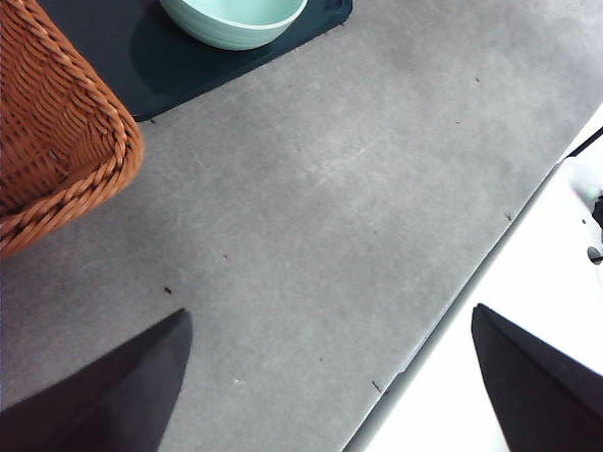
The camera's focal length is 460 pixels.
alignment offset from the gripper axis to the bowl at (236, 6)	0.084 metres to the left / 0.094 metres up
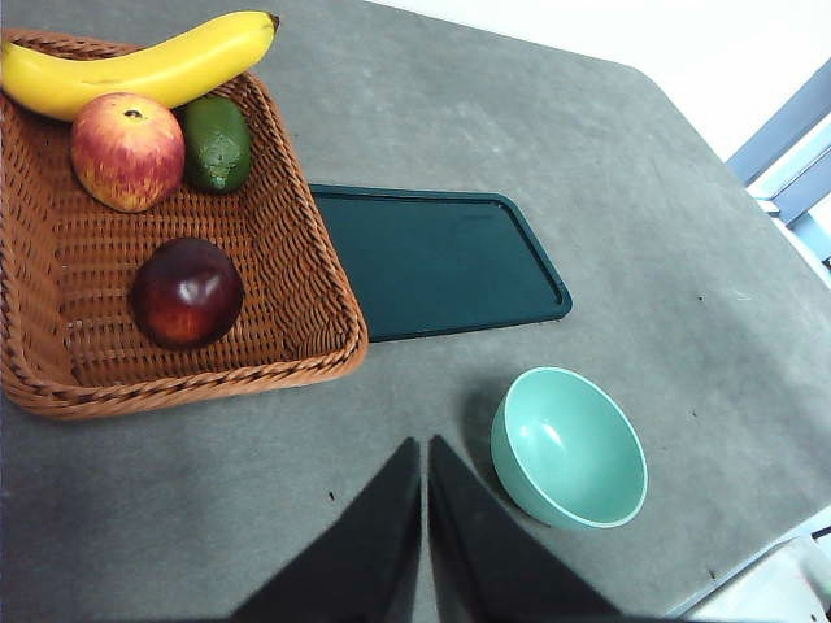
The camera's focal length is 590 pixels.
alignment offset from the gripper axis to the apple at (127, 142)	0.186 metres to the left / 0.041 metres up
